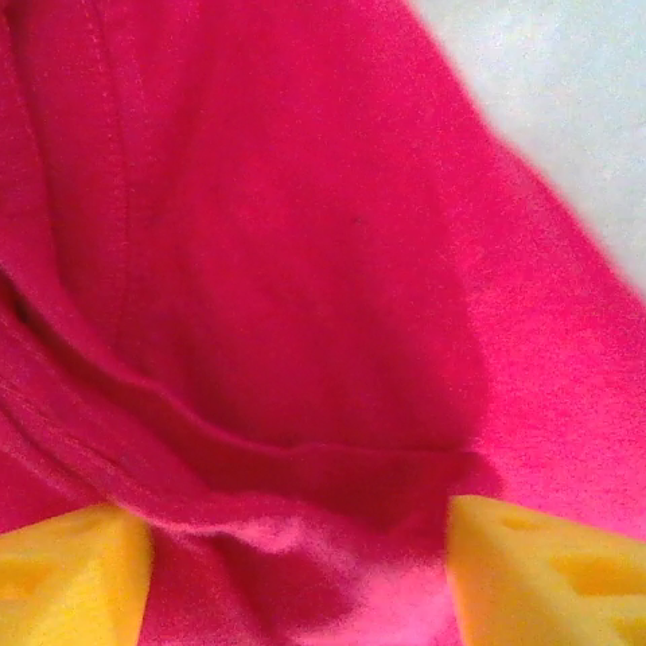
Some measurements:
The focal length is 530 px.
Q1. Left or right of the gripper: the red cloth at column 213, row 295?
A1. Left

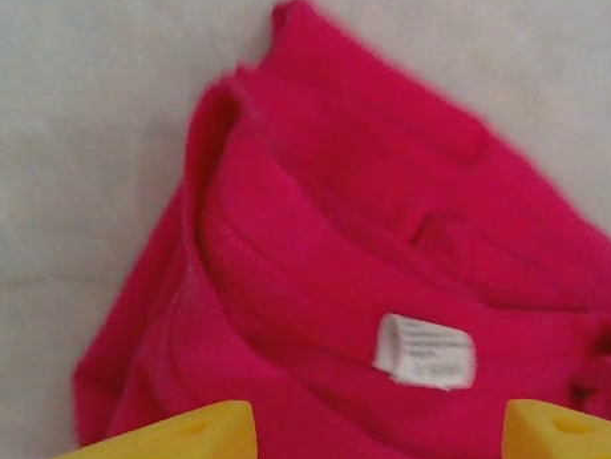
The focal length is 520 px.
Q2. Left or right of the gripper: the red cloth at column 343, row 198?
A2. Left

